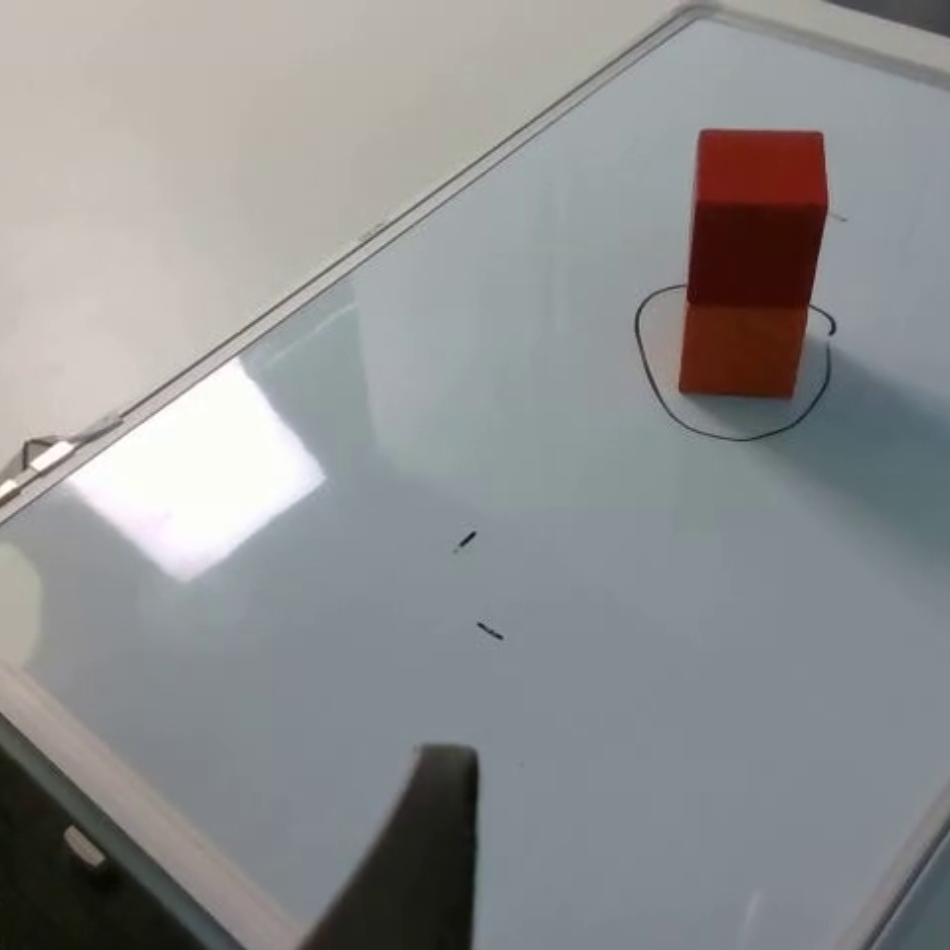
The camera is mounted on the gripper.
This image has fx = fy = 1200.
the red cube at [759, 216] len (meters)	0.069
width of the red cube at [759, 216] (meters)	0.048
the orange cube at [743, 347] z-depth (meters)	0.508
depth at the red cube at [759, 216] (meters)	0.461
